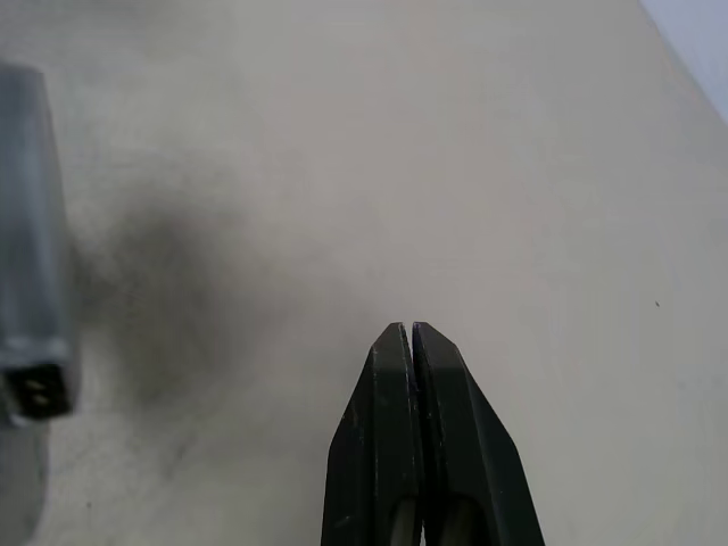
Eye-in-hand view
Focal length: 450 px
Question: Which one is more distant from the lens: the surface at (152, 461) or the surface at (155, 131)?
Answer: The surface at (155, 131)

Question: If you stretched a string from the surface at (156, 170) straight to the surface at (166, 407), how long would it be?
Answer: 0.089 m

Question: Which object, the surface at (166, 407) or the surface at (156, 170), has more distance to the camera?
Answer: The surface at (156, 170)

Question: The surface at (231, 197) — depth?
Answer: 0.179 m

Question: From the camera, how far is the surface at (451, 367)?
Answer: 0.079 m

